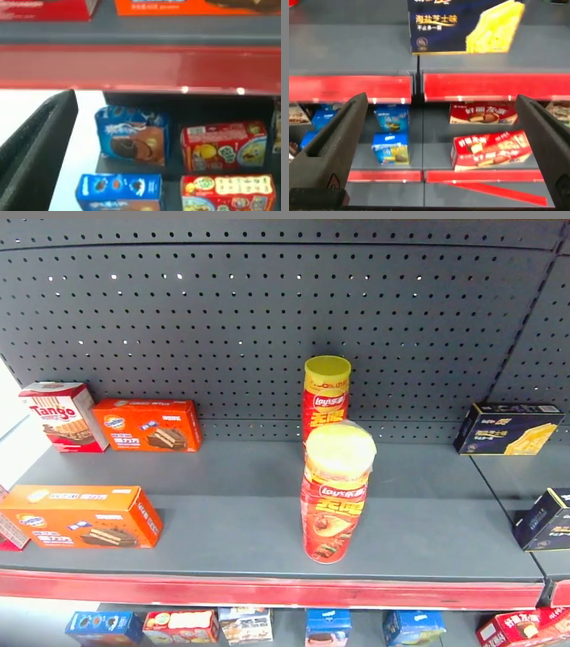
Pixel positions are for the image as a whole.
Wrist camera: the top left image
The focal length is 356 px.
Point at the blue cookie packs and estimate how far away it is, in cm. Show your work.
Location: (119, 195)
Endpoints: (76, 198), (160, 198)
Apparent size = 160 - 76 = 84 px
True size: about 13.2 cm
Distance from the camera = focal length * true size / apparent size = 356 * 13.2 / 84 = 55.9 cm
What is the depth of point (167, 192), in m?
0.630
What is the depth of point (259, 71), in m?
0.292
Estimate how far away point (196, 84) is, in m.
0.299
